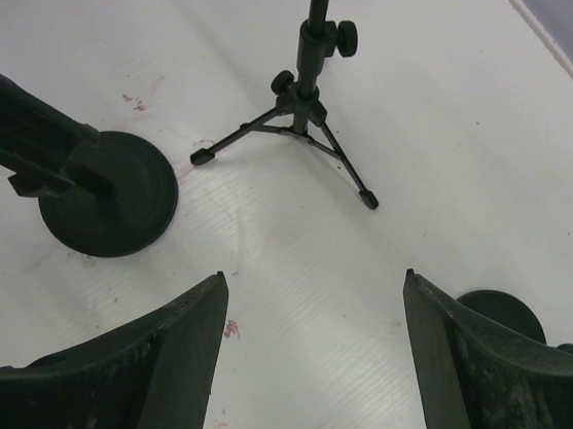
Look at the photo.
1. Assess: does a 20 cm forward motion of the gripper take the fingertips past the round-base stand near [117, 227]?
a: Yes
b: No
a
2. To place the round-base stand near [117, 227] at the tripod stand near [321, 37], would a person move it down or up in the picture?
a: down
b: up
b
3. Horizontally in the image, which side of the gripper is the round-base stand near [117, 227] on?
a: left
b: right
a
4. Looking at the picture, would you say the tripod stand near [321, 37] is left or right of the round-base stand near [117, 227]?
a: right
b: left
a
